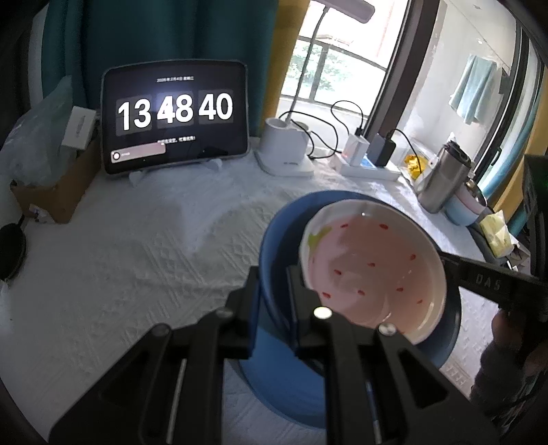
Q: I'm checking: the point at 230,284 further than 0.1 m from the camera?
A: Yep.
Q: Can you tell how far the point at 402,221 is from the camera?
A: 15.8 cm.
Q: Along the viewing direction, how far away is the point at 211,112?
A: 29.5 cm.
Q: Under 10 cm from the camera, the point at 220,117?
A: Nope.
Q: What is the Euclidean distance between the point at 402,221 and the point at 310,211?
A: 8.5 cm.
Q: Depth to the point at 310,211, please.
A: 16.5 cm.
